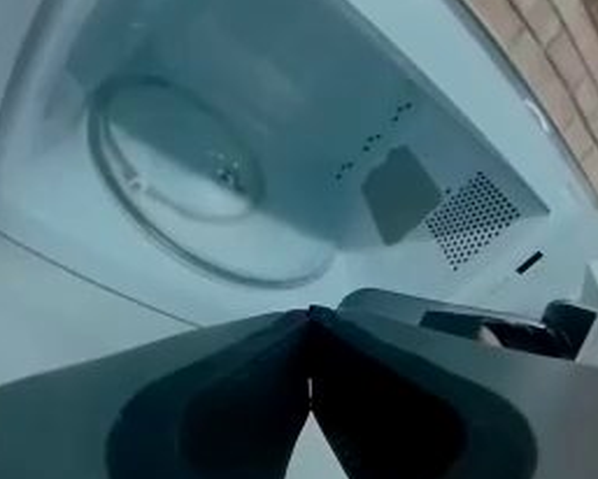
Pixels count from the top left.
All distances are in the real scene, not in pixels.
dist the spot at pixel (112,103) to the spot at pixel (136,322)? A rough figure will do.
Around 7 inches
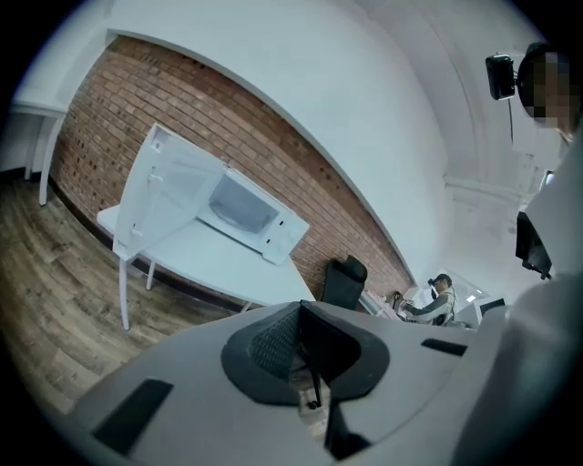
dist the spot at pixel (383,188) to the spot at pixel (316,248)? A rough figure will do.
Around 30 inches
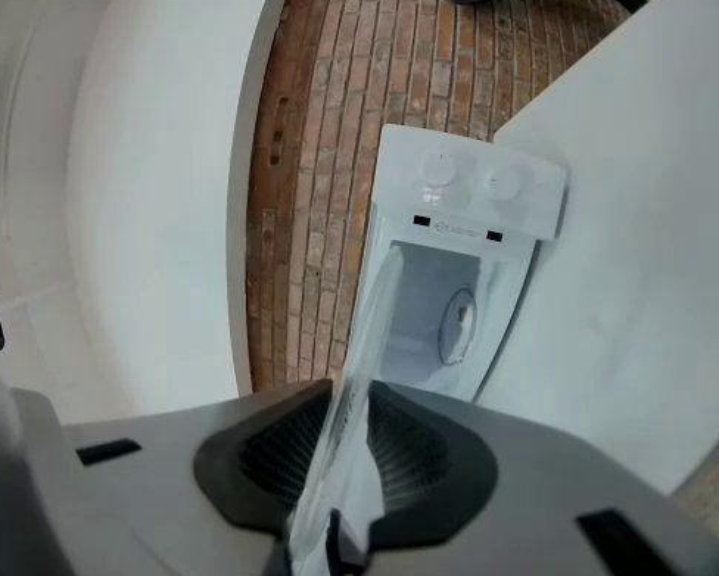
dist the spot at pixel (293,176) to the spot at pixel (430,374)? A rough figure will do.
Around 26 inches
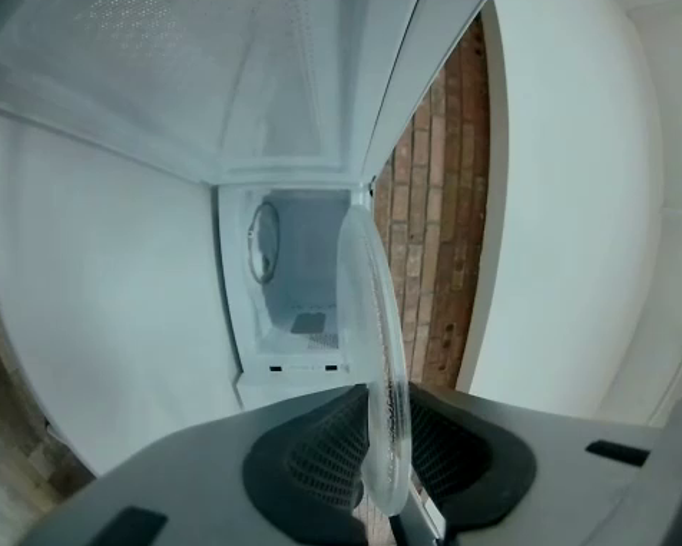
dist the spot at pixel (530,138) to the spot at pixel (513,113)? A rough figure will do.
Around 4 inches
